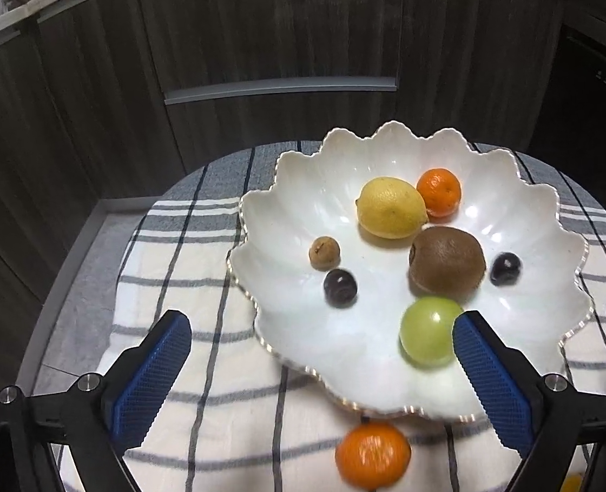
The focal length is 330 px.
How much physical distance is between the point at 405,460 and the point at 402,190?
8.22 inches

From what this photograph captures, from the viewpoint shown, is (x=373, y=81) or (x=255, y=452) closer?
(x=255, y=452)

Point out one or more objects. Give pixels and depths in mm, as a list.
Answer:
- green apple (430, 330): 201 mm
- white scalloped bowl (532, 226): 259 mm
- kiwi (446, 265): 229 mm
- checked cloth (196, 286): 296 mm
- orange mandarin (372, 454): 165 mm
- lemon (391, 207): 268 mm

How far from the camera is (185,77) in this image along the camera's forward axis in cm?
71.0

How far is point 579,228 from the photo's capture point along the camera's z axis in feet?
0.974

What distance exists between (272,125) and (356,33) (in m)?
0.314

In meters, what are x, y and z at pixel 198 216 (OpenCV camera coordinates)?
(-0.116, -0.031, 0.356)

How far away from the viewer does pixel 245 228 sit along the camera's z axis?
0.838 ft

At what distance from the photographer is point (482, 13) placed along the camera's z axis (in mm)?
533

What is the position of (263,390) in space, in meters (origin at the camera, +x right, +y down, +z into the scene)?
(-0.030, 0.108, 0.230)

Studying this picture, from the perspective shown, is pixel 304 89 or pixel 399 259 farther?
pixel 304 89

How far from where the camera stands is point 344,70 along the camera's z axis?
0.690 m

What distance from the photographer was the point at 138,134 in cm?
83.4

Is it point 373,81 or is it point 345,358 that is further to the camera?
point 373,81

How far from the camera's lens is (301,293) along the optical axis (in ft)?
0.880

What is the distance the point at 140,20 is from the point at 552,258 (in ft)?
2.898

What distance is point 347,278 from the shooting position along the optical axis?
0.254 metres

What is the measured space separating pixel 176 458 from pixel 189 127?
811mm
